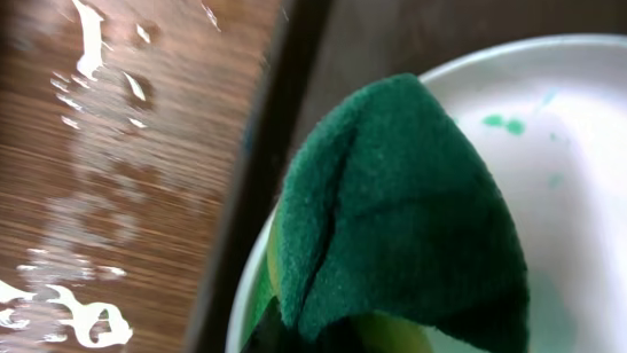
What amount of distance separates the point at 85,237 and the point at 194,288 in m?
0.04

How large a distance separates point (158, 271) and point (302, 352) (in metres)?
0.07

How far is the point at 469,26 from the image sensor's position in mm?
120

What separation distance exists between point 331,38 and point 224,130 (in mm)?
45

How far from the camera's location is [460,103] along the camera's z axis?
11.5 centimetres

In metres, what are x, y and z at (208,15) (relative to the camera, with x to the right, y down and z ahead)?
(-0.033, -0.050, 0.116)

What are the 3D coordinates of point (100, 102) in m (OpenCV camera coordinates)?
(-0.067, -0.023, 0.116)

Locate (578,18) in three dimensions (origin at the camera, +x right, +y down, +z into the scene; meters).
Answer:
(0.085, -0.051, 0.121)

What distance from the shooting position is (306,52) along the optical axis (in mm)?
118

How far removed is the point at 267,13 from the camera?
11.7 centimetres

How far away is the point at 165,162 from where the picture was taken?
11.9 centimetres

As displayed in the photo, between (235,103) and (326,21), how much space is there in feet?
0.13

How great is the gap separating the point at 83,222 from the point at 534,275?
0.495ft

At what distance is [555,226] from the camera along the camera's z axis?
122 mm

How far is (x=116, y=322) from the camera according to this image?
122 mm

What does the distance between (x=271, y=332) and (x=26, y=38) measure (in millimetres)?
116

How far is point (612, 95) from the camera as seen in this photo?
0.371 feet

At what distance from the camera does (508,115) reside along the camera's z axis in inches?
4.52
